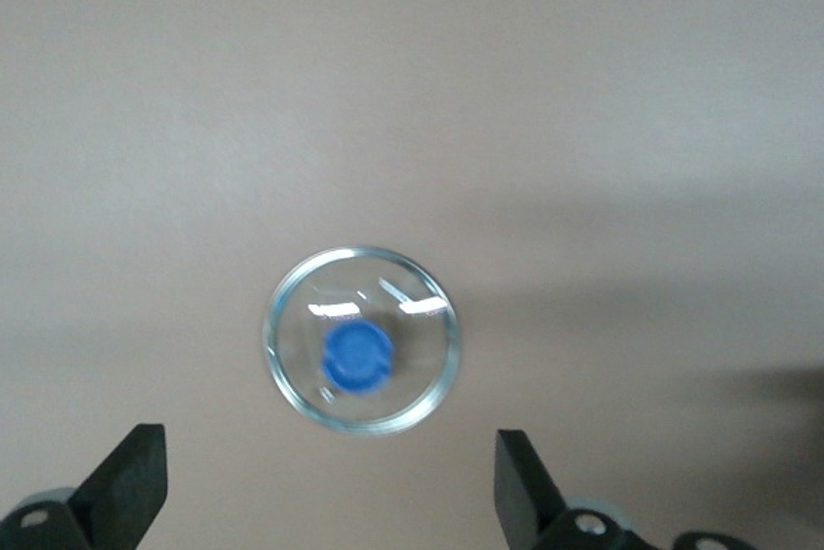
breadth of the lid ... 6 centimeters
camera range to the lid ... 45 centimeters
